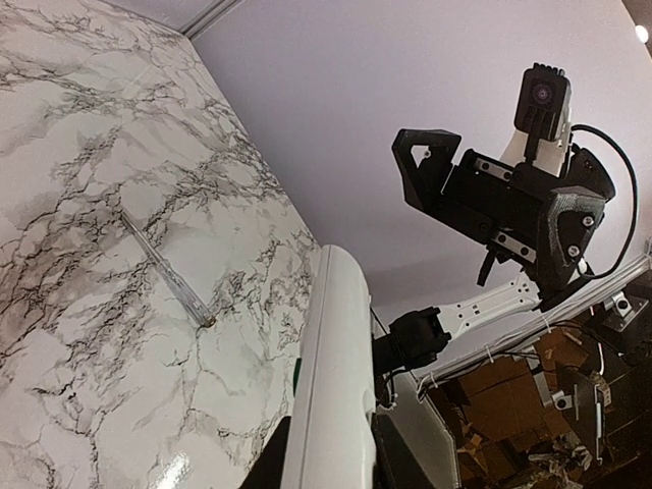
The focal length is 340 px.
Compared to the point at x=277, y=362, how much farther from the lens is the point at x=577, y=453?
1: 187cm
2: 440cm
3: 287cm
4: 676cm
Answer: 1
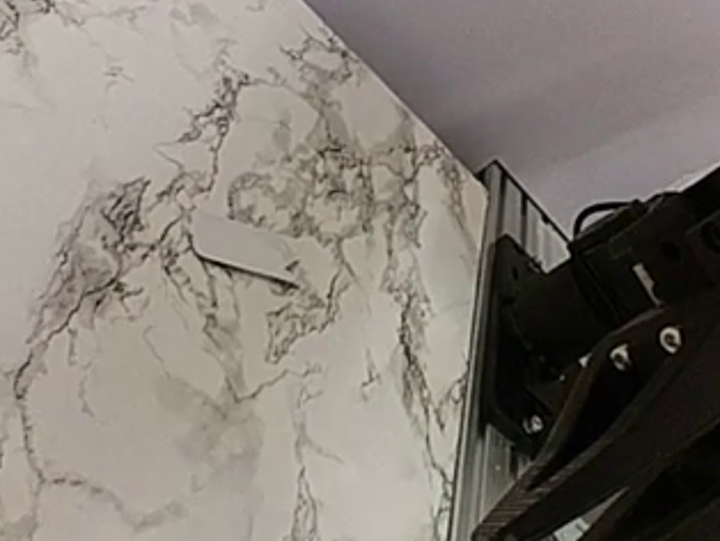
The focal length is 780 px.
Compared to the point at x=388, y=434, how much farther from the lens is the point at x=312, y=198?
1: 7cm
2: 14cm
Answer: 1
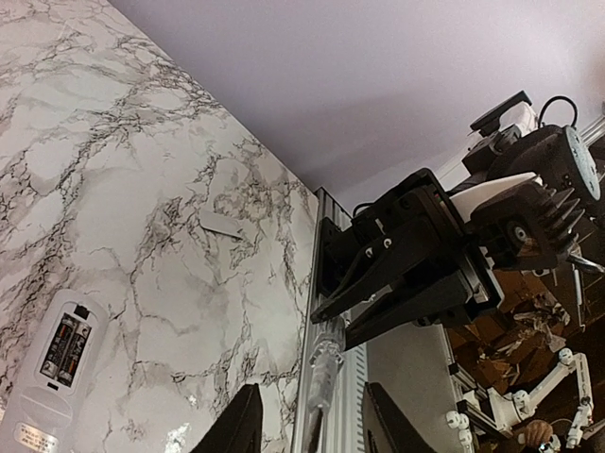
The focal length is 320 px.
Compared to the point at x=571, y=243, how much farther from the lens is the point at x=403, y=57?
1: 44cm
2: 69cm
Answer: 1
